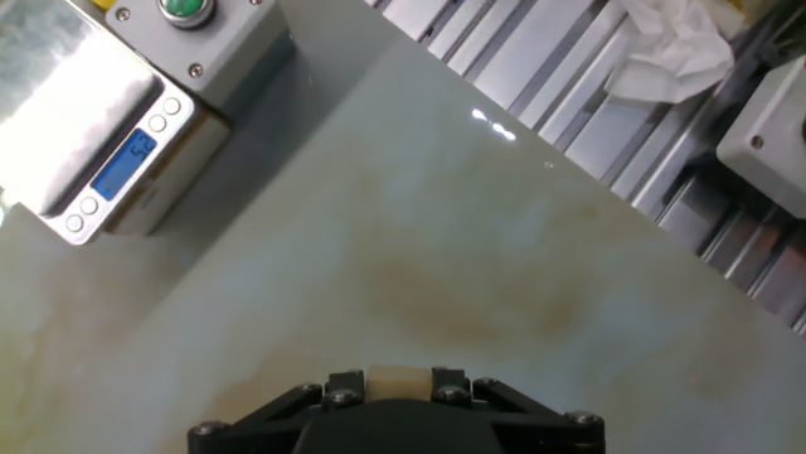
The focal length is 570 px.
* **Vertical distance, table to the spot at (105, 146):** 63 mm
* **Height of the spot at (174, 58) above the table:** 70 mm
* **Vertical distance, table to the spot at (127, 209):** 50 mm
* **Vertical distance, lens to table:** 375 mm
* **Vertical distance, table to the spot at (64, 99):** 66 mm
